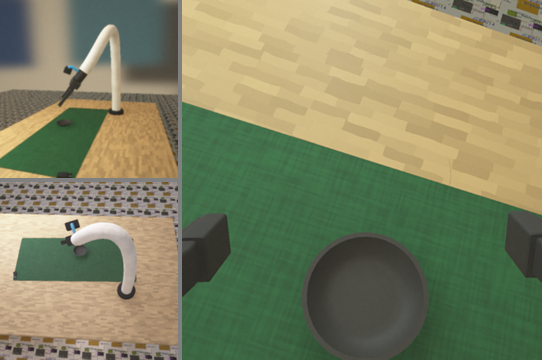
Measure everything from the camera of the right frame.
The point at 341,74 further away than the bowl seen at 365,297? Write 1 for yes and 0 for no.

1

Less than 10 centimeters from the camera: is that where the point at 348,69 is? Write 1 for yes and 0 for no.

0

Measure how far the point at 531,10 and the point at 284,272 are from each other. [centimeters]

149.3 centimeters

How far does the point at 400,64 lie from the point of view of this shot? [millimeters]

330 millimeters

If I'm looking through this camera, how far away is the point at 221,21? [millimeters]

332 millimeters

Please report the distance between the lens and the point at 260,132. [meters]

0.292 meters

